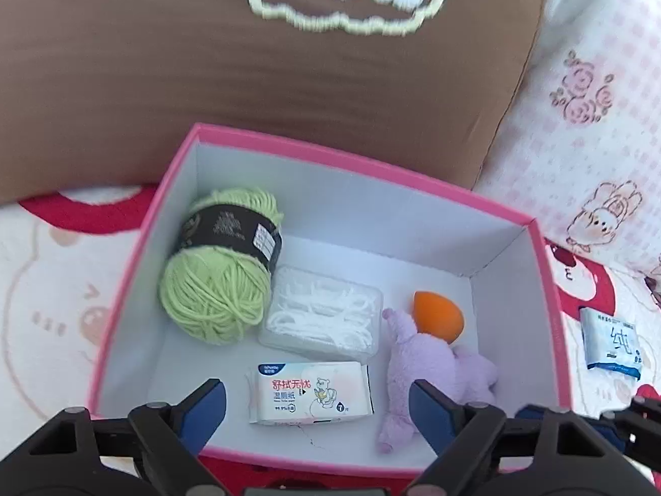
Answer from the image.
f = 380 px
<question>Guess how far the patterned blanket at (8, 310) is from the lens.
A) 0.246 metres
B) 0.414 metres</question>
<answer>A) 0.246 metres</answer>
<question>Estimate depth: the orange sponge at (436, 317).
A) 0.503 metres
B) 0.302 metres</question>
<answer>B) 0.302 metres</answer>
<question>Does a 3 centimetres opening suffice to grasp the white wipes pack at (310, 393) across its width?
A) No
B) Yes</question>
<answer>A) No</answer>
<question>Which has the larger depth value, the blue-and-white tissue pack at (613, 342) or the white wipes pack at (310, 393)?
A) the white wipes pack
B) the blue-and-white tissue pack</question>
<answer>B) the blue-and-white tissue pack</answer>
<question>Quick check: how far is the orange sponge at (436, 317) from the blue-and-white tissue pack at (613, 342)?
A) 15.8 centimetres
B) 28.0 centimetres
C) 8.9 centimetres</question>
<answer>B) 28.0 centimetres</answer>
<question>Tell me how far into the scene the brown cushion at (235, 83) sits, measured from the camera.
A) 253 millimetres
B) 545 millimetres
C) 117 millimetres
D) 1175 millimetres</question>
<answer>A) 253 millimetres</answer>
